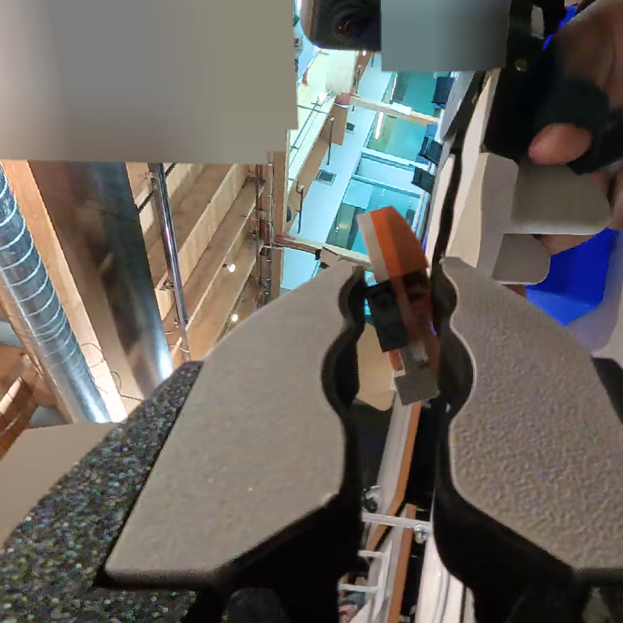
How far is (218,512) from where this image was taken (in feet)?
0.239

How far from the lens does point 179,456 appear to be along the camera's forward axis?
0.082m

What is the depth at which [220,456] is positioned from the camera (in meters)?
0.081

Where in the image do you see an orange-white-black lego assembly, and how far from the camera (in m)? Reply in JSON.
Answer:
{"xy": [403, 312], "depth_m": 0.129}

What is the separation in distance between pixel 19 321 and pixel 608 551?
137.94 inches

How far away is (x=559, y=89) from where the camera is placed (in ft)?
0.616

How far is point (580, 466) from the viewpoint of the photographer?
7.1 cm

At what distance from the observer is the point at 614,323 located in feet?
0.956

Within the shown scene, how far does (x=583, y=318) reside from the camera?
33.9cm

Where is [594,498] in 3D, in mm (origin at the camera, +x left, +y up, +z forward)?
(-36, -24, 66)

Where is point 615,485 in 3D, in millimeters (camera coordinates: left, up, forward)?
(-40, -23, 67)

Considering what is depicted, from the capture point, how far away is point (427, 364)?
13.4 cm
